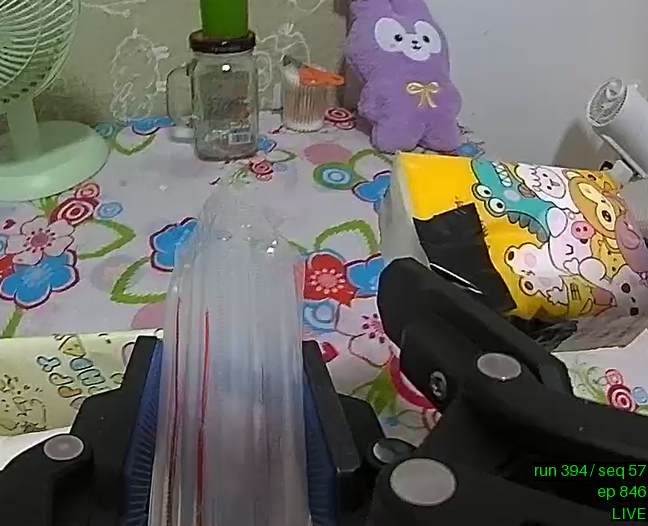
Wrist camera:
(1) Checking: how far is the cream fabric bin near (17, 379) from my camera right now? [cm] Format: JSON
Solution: {"result_cm": 22.6}
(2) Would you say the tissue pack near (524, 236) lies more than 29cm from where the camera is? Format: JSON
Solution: {"result": false}
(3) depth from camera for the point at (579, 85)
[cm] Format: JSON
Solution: {"result_cm": 81.3}
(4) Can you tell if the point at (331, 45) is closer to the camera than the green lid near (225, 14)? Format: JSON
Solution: {"result": false}
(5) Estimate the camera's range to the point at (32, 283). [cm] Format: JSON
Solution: {"result_cm": 38.7}
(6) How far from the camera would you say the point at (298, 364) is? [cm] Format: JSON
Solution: {"result_cm": 10.8}
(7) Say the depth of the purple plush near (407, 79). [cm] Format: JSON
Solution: {"result_cm": 58.3}
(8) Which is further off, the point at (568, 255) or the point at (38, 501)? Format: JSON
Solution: {"result": "point at (568, 255)"}
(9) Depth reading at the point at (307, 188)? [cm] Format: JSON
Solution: {"result_cm": 53.4}
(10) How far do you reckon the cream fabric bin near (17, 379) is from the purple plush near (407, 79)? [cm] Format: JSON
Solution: {"result_cm": 52.3}
